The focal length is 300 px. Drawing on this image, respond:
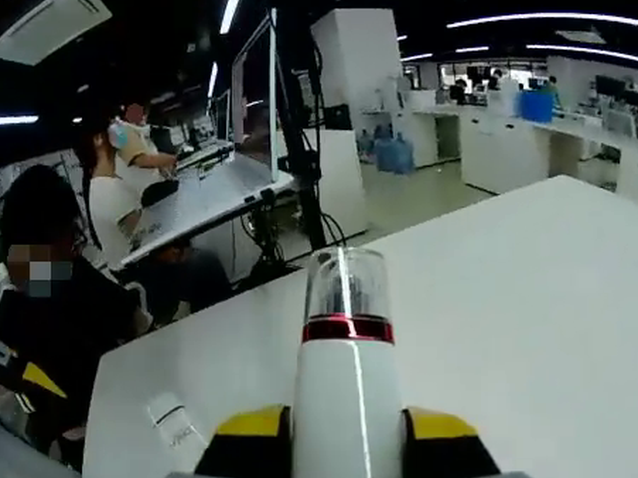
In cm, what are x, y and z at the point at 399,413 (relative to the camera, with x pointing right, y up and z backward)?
(2.8, -6.2, -8.9)

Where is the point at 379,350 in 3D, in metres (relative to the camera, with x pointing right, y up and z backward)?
(0.022, -0.041, -0.103)

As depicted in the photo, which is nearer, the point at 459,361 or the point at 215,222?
the point at 459,361

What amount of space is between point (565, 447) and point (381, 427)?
0.644ft

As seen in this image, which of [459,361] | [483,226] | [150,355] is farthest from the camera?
[483,226]

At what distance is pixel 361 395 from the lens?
8.9 centimetres

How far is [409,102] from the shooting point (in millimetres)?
3092

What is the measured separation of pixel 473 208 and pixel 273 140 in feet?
1.296

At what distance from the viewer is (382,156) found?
3336 millimetres

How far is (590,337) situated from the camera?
0.659ft

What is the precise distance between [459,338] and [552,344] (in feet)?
0.339

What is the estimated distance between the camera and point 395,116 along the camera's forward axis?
128.84 inches

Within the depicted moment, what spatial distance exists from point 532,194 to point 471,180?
2.218 meters

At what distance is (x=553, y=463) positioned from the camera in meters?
0.117

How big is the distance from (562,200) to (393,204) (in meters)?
2.014

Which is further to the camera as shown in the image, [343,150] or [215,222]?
[343,150]

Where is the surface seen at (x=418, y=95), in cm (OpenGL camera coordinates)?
(107.9, 169.5, -301.8)

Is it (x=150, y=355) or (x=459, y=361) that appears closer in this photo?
(x=459, y=361)

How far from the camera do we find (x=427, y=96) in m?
3.040

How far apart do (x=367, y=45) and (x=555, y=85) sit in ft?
10.322

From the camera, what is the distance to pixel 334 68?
3.673 m

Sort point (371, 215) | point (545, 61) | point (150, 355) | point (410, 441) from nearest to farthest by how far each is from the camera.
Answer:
point (410, 441) → point (150, 355) → point (371, 215) → point (545, 61)

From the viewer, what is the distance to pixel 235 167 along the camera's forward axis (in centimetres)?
56.7
